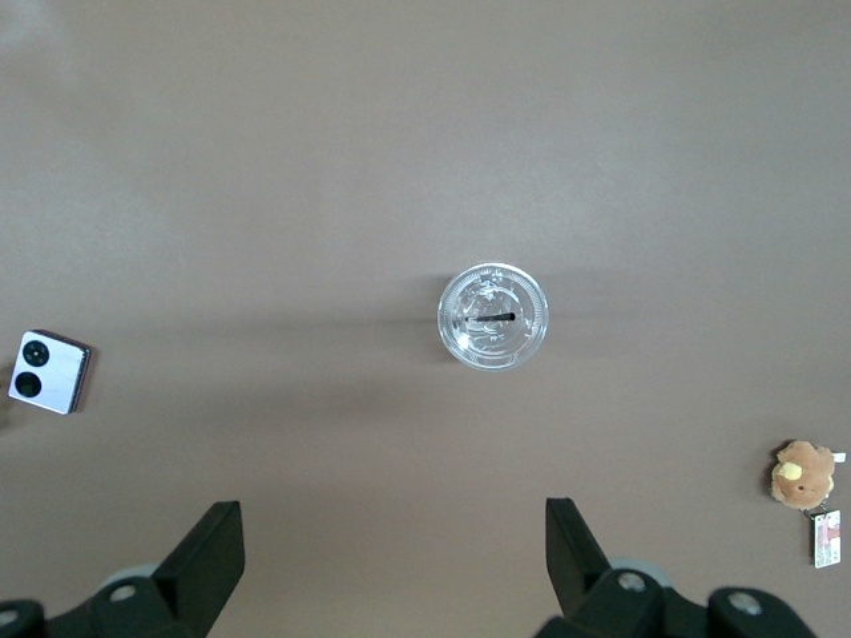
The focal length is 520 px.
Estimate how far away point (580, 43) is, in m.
0.561
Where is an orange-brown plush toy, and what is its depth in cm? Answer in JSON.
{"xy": [802, 477], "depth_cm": 58.4}
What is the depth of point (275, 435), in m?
0.622
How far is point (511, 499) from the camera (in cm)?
62.4
